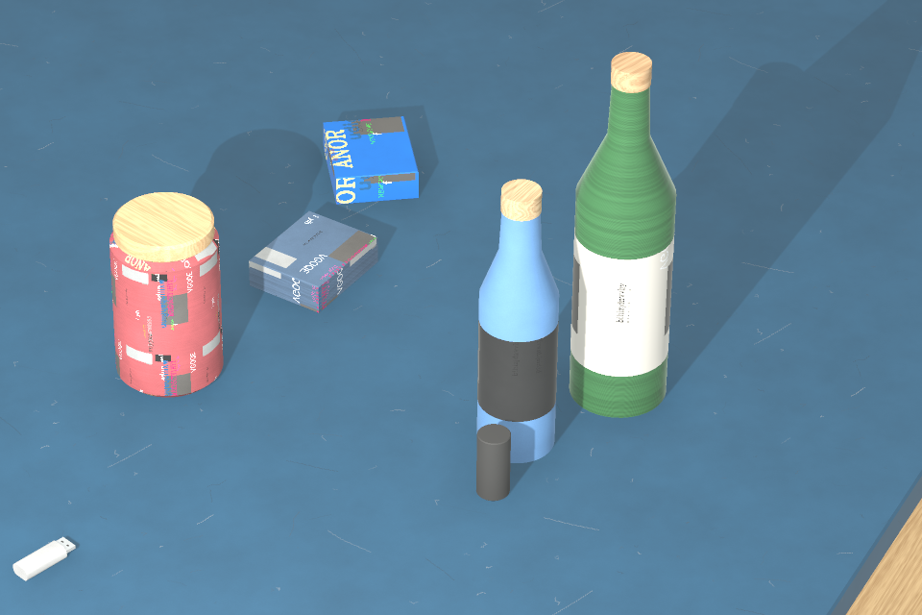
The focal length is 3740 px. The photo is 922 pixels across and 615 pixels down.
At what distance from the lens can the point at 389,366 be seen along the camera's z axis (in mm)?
2954

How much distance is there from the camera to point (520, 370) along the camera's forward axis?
280.4 centimetres

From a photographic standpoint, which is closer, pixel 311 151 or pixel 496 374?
pixel 496 374

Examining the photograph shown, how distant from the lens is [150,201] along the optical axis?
9.455 ft

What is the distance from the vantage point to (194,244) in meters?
2.841

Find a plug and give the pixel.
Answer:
[43, 558]

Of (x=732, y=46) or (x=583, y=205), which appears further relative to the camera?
(x=732, y=46)

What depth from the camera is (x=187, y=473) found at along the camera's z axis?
2842 millimetres

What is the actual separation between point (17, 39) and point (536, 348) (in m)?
0.759

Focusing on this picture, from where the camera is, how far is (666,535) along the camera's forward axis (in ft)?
9.144

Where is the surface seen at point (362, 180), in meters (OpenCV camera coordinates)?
(-0.082, -0.106, 3.125)

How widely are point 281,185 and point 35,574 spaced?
21.23 inches

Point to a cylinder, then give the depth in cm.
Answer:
(493, 462), 279.6 cm

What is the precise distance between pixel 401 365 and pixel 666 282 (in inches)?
9.35

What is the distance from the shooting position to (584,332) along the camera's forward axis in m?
2.871

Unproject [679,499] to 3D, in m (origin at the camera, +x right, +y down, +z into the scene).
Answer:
(0.165, 0.145, 2.822)

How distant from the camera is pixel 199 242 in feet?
9.331

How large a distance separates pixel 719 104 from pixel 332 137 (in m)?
0.351

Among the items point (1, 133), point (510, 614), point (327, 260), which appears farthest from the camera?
point (1, 133)
